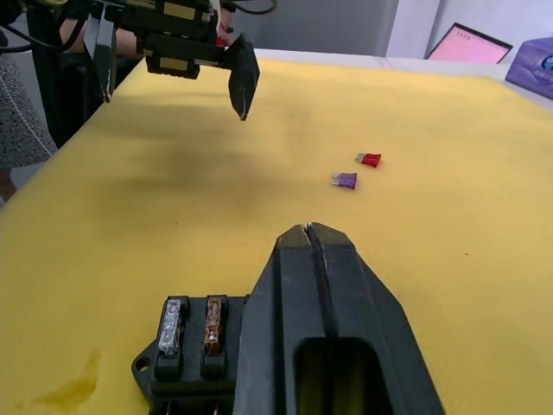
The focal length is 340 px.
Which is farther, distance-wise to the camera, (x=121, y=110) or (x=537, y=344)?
(x=121, y=110)

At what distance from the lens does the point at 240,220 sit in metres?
0.213

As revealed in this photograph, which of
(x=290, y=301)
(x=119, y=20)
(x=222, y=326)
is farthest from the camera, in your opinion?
(x=119, y=20)

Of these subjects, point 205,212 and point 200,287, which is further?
point 205,212

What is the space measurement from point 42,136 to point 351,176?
2.442 feet

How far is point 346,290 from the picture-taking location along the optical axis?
66 mm

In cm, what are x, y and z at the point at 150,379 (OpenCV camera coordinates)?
(-4.2, 5.9, 11.3)

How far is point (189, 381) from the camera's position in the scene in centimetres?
11.2

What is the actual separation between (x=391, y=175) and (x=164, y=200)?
0.169 meters

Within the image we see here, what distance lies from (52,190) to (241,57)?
153 mm

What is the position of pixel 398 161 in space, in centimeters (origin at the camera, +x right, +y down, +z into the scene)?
(10.1, -3.4, 28.3)

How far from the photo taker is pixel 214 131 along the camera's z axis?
0.305 m

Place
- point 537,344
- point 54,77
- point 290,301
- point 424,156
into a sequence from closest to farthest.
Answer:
point 290,301, point 537,344, point 424,156, point 54,77

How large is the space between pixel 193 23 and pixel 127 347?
7.66 inches

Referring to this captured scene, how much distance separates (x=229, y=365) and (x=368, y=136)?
253mm

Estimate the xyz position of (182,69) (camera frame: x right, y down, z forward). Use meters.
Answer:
(-0.068, -0.095, 0.245)

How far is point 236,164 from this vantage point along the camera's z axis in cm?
26.5

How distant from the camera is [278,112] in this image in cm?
34.6

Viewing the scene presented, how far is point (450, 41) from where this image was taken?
1.168 m

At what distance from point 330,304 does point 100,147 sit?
10.49 inches

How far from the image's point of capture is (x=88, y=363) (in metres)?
0.138

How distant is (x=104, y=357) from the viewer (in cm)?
14.0

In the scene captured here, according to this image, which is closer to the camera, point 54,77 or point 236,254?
point 236,254
